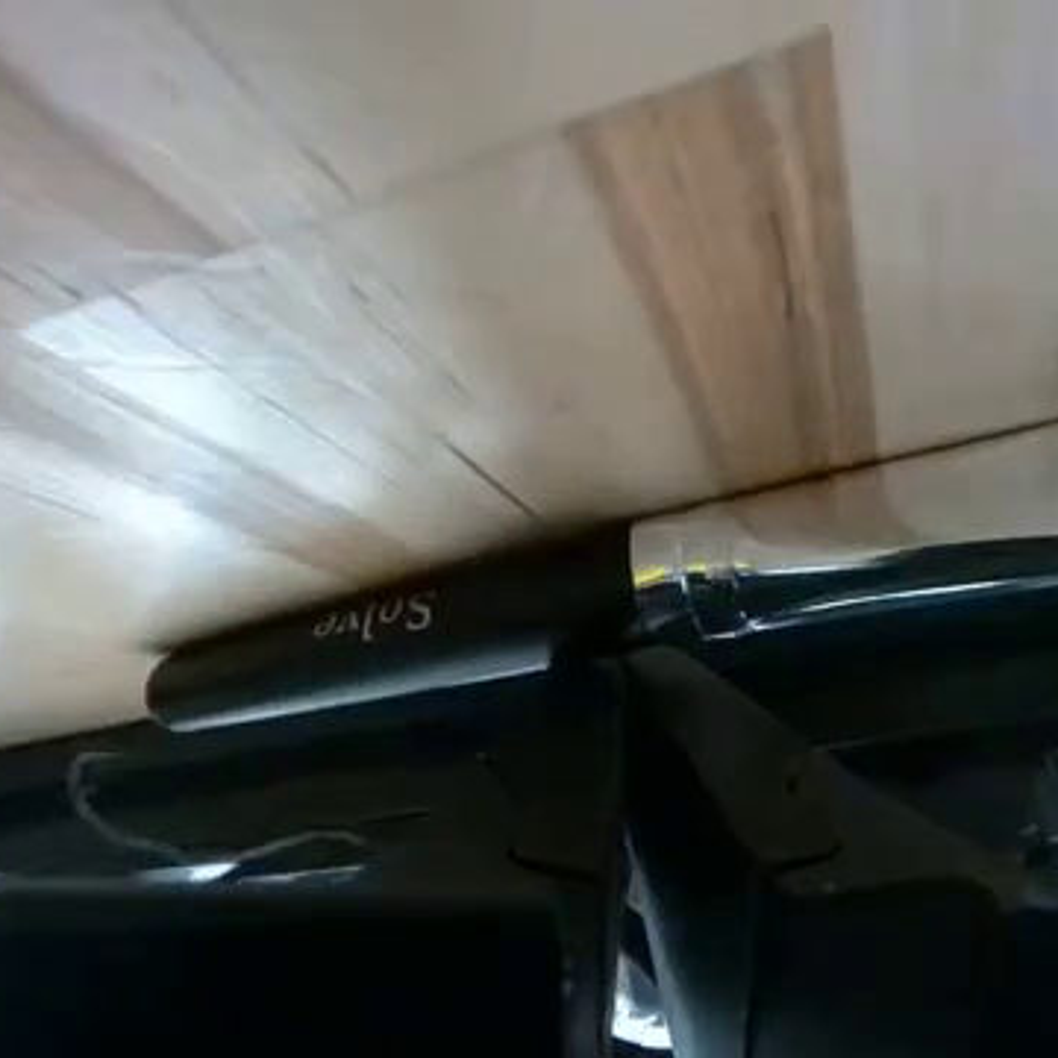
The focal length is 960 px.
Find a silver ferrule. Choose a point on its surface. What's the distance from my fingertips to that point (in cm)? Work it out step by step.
Where the fingertips would meet: pixel (640, 694), depth ≈ 10.9 cm
Silver ferrule: pixel (944, 524), depth ≈ 8.8 cm
Forward = object depth − fingertip depth = 8.8 − 10.9 = -2.1 cm
Right of the fingertips ≈ 2.6 cm
Down from the fingertips ≈ -1.9 cm
Straight-line distance = √(forward² + right² + down²) = √((-2.1)² + 2.6² + (-1.9)²) = 3.8 cm
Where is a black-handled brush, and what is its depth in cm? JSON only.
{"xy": [489, 618], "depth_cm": 10.3}
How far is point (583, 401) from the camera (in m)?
0.069
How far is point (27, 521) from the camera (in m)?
0.075
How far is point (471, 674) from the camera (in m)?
0.106
